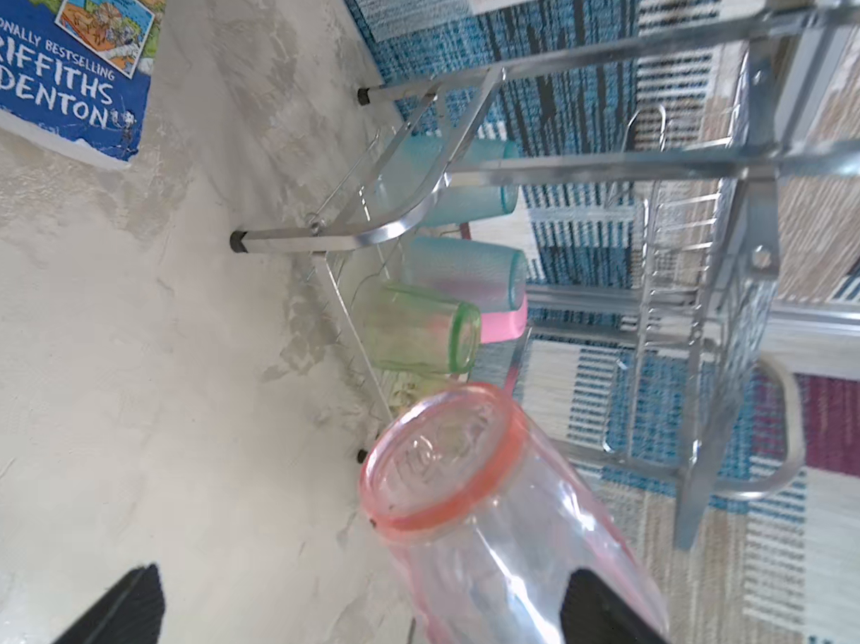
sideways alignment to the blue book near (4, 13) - left: 15 cm
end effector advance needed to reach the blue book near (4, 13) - 19 cm
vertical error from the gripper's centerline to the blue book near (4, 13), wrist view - up: 11 cm
